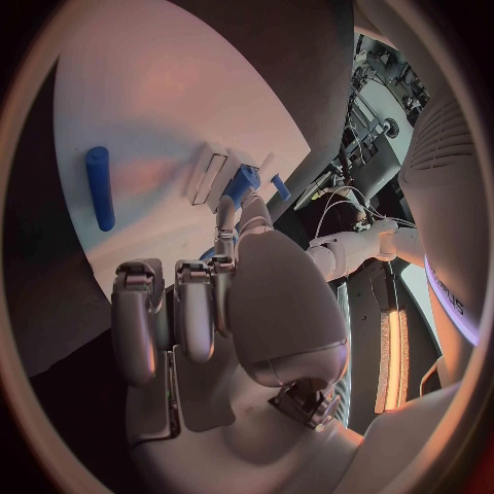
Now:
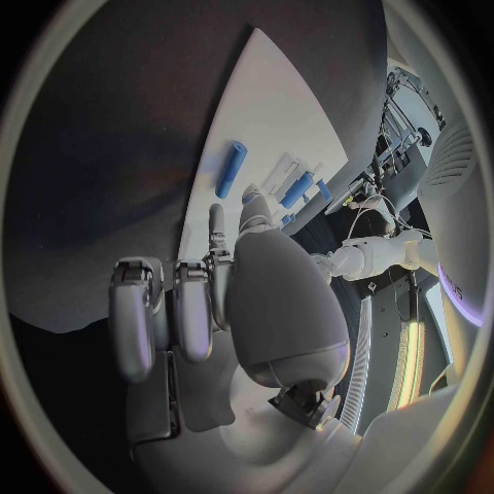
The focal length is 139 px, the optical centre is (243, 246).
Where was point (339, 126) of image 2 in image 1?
[290, 101]
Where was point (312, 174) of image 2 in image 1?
[257, 169]
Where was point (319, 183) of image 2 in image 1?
[274, 180]
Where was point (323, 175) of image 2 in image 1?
[278, 169]
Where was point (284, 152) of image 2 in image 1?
[201, 145]
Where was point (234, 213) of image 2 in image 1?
[155, 237]
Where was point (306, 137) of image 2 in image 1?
[234, 117]
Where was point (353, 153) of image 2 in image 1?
[317, 142]
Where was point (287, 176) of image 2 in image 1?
[214, 178]
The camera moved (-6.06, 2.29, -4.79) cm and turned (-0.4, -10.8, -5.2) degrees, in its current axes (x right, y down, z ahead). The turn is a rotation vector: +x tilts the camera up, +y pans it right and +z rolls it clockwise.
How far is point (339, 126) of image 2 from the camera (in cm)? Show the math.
Match in image 1: (290, 101)
Lens distortion: too large to triangulate
Depth by eye ≈ 15.3 cm
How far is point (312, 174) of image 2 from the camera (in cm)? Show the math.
Match in image 1: (257, 169)
Lens distortion: too large to triangulate
Depth by eye ≈ 19.5 cm
